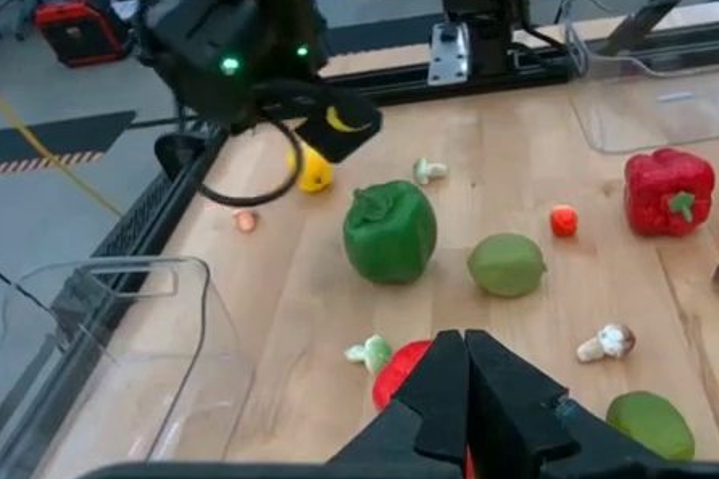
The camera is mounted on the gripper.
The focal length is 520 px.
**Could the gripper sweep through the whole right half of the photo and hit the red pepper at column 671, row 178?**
yes

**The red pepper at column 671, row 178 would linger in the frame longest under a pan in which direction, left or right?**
right

